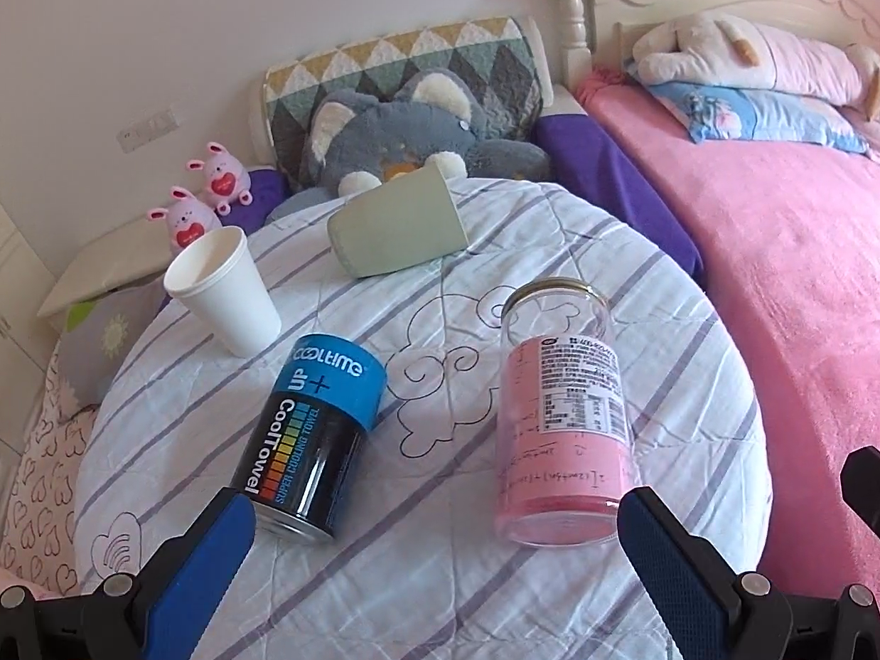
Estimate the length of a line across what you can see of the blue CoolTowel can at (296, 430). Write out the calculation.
Real span: about 5.7 cm
Opposite edges: (259, 418), (356, 452)
Span in pixels = sqrt((356 - 259)^2 + (452 - 418)^2) = 103 px
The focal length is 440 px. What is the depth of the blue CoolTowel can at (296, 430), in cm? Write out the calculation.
Distance = focal length * real span / span in pixels = 440 * 5.7 / 103 = 24.3 cm
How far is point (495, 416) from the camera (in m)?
0.266
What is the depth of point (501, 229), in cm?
37.5
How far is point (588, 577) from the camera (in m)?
0.193
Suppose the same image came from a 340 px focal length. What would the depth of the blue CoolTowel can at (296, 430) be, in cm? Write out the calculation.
Distance = focal length * real span / span in pixels = 340 * 5.7 / 103 = 18.8 cm
